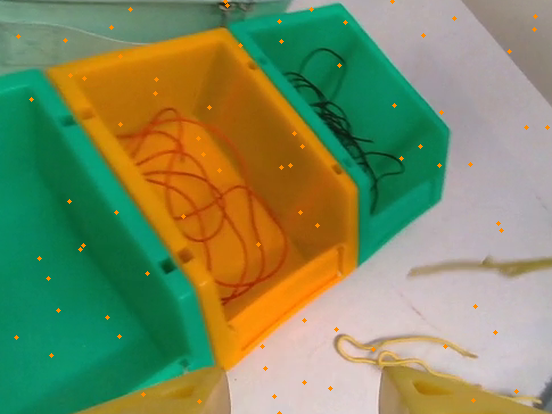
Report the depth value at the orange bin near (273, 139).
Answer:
29.8 centimetres.
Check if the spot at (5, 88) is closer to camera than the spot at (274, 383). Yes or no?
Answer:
Yes.
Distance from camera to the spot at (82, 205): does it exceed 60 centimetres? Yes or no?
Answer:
No.
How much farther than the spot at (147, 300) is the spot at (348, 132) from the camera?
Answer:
17.1 centimetres.
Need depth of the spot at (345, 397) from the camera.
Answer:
29.1 centimetres.
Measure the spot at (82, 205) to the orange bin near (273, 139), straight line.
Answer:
12.4 centimetres.
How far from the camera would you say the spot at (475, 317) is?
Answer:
36.8 centimetres.
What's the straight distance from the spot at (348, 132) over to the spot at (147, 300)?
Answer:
24.4 centimetres.
